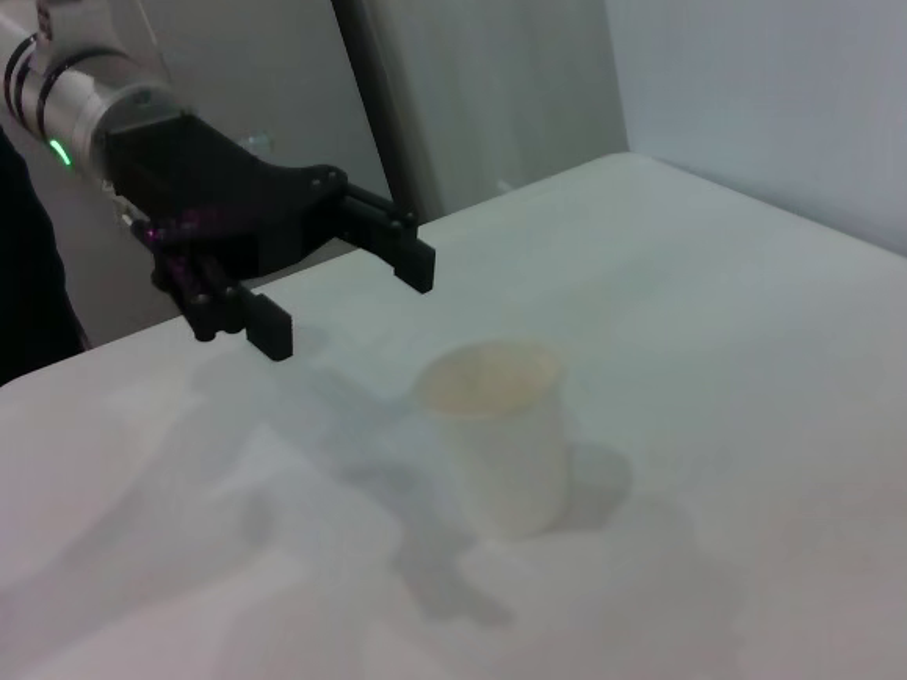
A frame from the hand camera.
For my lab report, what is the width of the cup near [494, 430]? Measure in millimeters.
The cup near [494, 430]: about 60 millimeters.
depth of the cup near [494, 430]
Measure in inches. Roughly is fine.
17 inches from the camera.
